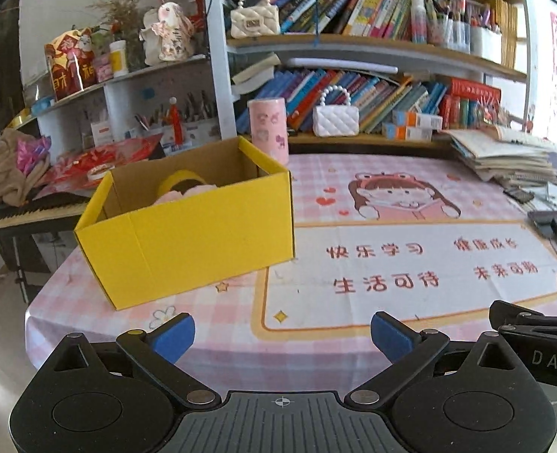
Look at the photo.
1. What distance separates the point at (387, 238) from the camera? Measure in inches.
15.0
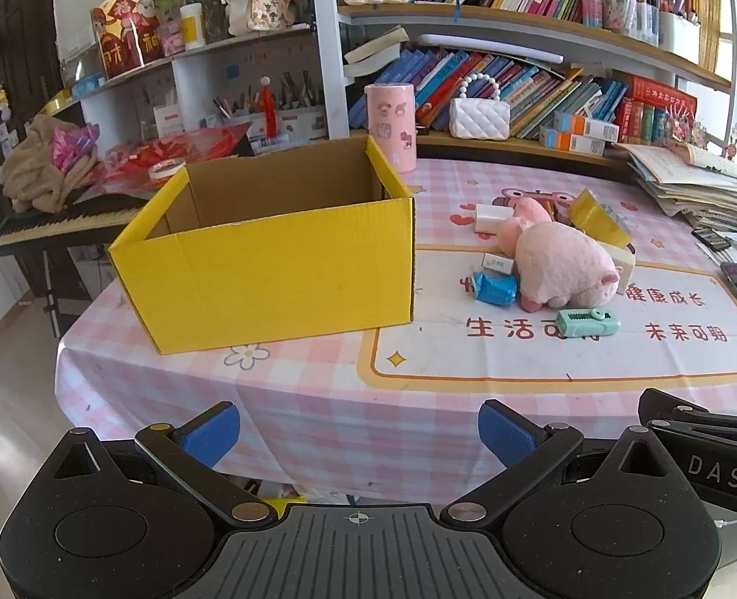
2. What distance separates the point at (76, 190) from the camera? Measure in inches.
27.7
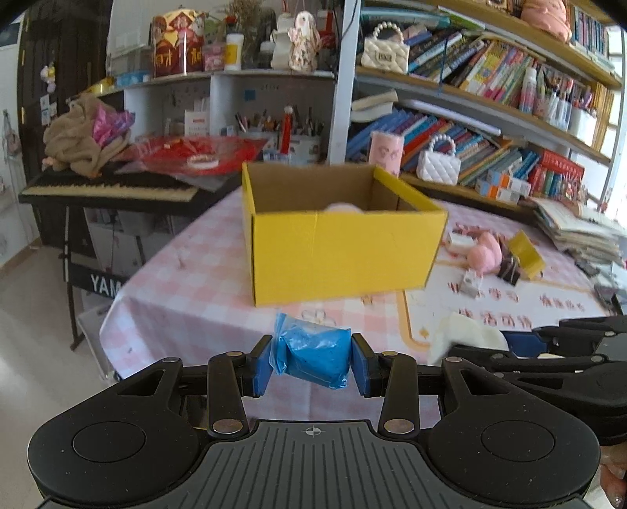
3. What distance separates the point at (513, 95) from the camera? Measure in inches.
23.8
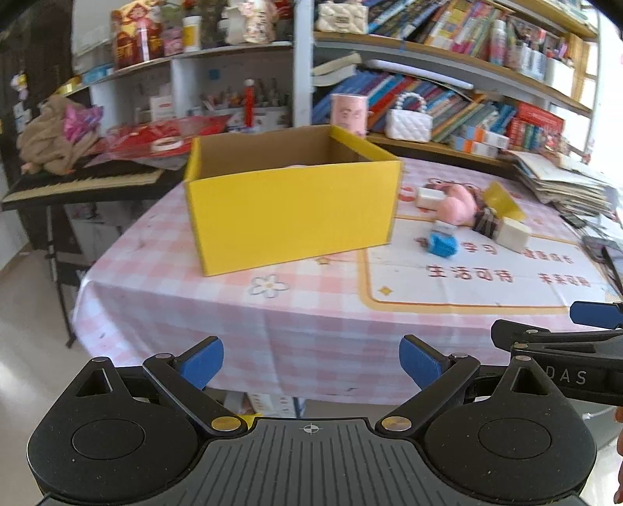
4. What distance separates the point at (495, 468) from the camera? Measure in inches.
1.5
